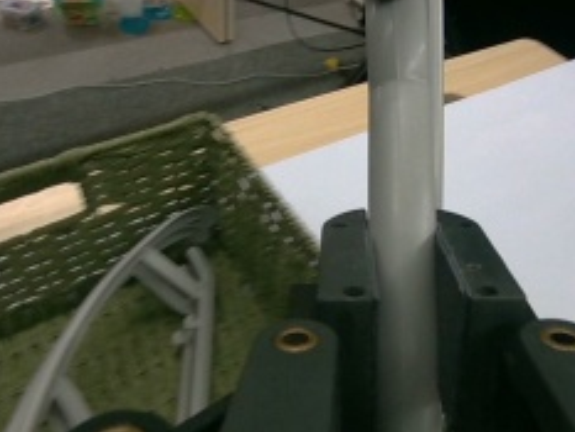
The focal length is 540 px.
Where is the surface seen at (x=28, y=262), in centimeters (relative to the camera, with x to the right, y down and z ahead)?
(-16.4, 3.0, 36.4)

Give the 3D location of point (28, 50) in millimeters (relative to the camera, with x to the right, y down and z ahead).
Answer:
(-816, -526, 1811)

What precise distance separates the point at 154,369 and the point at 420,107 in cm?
30.4

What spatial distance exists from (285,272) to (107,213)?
126 mm

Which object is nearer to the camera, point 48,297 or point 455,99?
point 48,297

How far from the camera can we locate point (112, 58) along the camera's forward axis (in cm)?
182.2

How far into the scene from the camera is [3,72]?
5.651 ft

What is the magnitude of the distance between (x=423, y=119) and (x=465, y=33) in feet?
5.183

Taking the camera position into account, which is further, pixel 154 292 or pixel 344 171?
pixel 344 171

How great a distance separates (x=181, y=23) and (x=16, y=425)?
1.921 m

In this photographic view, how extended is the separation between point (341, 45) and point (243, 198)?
174.2cm

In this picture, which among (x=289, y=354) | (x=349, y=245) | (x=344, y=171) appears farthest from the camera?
(x=344, y=171)

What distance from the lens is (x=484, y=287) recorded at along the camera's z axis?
79 mm

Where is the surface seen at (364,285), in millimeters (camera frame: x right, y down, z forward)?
(12, 11, 82)

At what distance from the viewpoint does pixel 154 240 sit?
0.372 m

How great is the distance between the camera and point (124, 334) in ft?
1.245

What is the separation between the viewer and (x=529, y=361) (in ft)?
0.214

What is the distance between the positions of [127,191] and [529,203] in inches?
14.43

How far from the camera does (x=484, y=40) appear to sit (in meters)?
1.463

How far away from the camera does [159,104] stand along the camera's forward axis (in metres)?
1.673

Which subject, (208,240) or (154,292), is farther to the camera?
(208,240)

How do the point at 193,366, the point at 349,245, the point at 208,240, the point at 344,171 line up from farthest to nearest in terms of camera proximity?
the point at 344,171 > the point at 208,240 > the point at 193,366 > the point at 349,245

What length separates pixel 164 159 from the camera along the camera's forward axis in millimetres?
369
